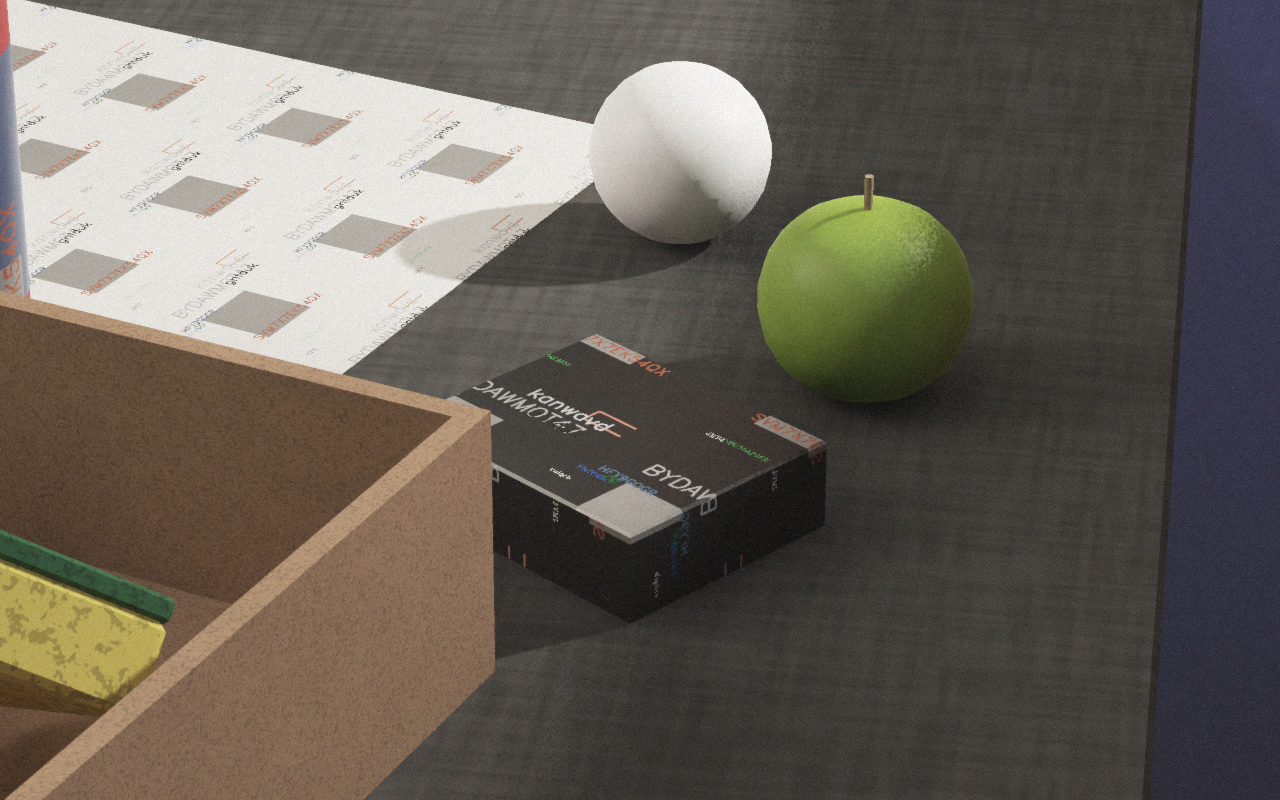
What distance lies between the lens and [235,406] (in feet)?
3.19

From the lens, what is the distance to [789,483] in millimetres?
1027

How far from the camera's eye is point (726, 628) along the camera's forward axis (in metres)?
1.00

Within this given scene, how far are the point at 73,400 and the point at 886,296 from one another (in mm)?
231

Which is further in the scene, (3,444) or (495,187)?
(495,187)

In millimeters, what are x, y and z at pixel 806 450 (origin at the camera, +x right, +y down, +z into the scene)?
(45, 14, 1028)

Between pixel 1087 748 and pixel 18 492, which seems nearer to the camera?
pixel 1087 748

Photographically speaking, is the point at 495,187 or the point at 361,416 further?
the point at 495,187

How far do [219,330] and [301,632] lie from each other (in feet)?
0.93

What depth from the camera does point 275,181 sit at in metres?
1.24

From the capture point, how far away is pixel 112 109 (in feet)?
4.25

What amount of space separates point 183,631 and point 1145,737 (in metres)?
0.25

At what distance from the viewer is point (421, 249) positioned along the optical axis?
119.8cm

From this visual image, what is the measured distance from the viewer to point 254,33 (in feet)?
4.44

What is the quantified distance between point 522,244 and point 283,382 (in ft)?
0.82

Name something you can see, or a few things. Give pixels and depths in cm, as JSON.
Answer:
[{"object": "box", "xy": [639, 477], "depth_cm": 101.4}]

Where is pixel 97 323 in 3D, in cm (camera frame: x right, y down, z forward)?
(-13.9, -2.0, 98.6)

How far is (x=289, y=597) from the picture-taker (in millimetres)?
871
